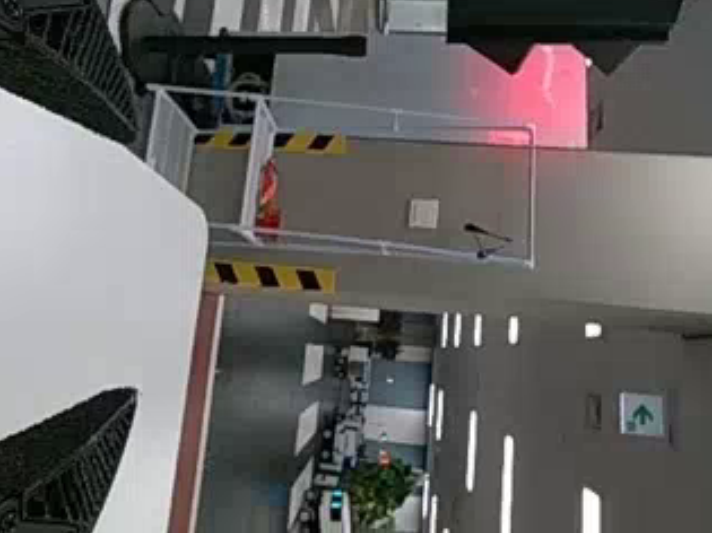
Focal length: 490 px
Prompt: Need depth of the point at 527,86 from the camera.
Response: It's 2283 millimeters away.

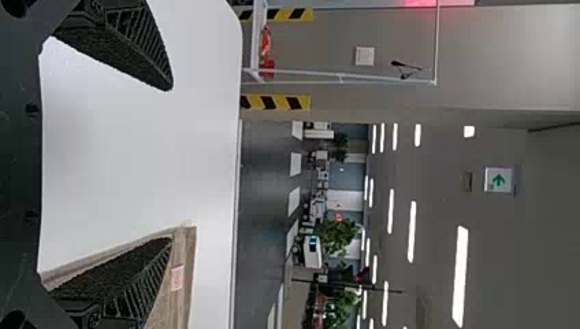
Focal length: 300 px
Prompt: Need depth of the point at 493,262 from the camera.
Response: It's 3117 millimeters away.

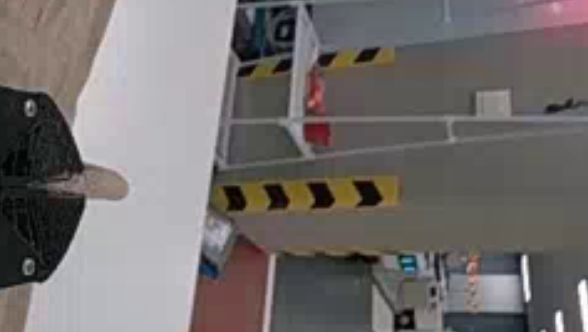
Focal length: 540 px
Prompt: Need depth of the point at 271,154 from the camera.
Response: It's 2279 millimeters away.

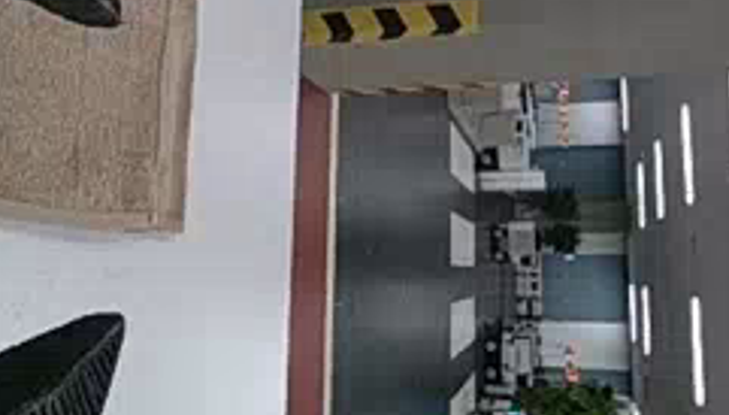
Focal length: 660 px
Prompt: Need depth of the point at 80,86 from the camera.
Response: It's 331 millimeters away.

